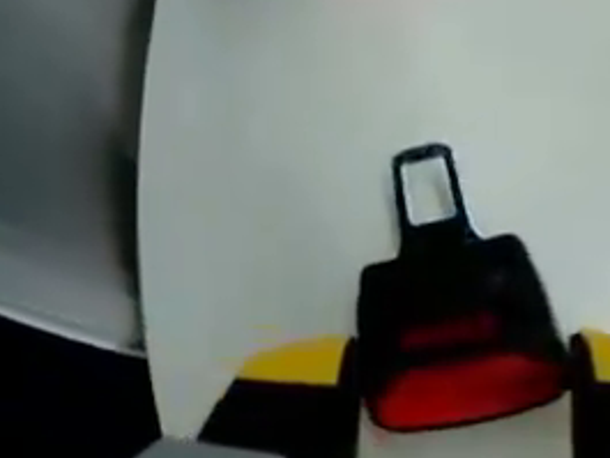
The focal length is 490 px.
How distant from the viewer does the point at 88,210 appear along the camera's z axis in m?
0.210

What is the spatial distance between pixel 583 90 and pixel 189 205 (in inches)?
6.48

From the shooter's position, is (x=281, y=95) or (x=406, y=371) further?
(x=281, y=95)

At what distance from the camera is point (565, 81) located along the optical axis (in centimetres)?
16.2

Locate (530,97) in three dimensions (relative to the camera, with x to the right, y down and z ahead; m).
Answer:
(0.084, -0.049, 0.164)

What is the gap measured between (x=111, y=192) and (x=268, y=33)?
0.377 ft

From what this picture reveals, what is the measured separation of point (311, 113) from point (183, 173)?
0.064 m

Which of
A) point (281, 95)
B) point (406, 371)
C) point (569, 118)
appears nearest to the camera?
point (406, 371)

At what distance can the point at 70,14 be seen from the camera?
0.272 meters

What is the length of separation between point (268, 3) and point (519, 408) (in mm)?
239

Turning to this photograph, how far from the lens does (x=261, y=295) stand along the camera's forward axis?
0.555 ft

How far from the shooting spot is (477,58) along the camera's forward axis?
0.182 meters

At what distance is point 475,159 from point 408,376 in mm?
88

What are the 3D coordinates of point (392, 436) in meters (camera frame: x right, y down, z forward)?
(0.021, 0.061, 0.133)

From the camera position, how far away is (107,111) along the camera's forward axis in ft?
0.870

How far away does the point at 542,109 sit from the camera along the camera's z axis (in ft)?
0.526

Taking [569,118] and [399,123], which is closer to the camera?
[569,118]

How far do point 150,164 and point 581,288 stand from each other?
0.615 feet

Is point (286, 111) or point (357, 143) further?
point (286, 111)

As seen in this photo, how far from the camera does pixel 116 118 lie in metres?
0.269

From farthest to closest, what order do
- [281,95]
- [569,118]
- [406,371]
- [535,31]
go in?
[281,95]
[535,31]
[569,118]
[406,371]

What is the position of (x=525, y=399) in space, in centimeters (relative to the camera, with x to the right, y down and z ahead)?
(4.9, 4.3, 10.3)

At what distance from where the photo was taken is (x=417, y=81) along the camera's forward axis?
0.188m
